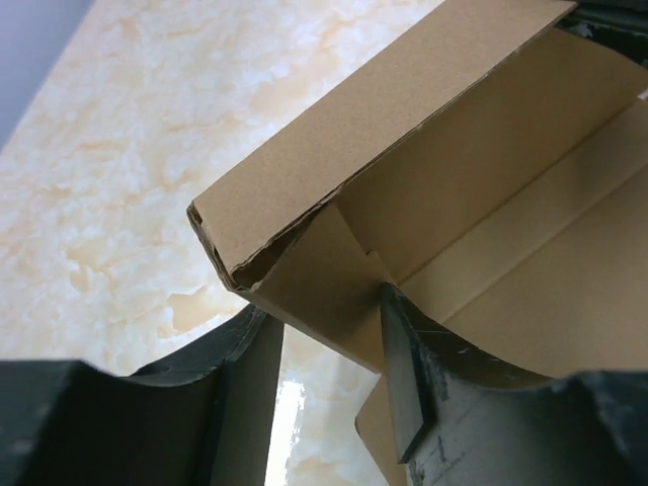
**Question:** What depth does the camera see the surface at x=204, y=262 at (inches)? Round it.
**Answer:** Approx. 11 inches

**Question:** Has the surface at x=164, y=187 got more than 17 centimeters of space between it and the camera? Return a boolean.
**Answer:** True

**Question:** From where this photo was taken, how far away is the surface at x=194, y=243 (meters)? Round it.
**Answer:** Approx. 0.28 meters

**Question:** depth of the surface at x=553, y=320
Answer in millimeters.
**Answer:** Approx. 168 millimeters

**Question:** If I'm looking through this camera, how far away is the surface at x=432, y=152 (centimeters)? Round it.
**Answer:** Approx. 12 centimeters

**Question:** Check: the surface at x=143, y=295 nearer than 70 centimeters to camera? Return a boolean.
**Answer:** True

